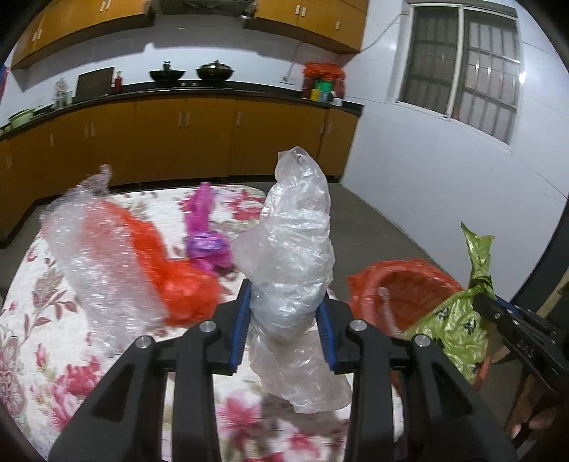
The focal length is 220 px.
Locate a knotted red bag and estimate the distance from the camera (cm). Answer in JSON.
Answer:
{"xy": [178, 281], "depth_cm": 20.9}

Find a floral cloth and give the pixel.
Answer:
(32,294)

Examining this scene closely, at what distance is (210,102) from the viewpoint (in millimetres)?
1298

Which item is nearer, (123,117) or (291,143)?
(123,117)

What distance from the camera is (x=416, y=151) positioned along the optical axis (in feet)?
4.434

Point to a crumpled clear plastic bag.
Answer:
[294,227]

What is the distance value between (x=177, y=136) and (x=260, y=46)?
126.3cm

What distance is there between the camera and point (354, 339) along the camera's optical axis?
70 mm

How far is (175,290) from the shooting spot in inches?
7.89

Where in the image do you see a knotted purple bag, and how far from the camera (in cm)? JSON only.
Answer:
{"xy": [206, 242], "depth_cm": 27.3}

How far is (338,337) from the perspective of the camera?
0.073m

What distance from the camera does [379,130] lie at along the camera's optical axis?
1.642 meters

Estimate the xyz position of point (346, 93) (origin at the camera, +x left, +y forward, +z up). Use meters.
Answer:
(-0.667, 1.912, 1.465)

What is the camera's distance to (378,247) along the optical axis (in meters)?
1.343

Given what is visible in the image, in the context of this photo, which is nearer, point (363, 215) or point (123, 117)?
point (123, 117)

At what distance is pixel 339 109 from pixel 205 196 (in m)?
1.875

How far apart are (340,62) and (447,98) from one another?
1309mm

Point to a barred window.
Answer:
(462, 68)

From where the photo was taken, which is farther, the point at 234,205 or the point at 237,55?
the point at 237,55

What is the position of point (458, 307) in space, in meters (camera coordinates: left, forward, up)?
(-0.165, 0.147, -0.071)

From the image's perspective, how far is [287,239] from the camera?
11.1 cm

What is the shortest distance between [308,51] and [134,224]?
2.486m
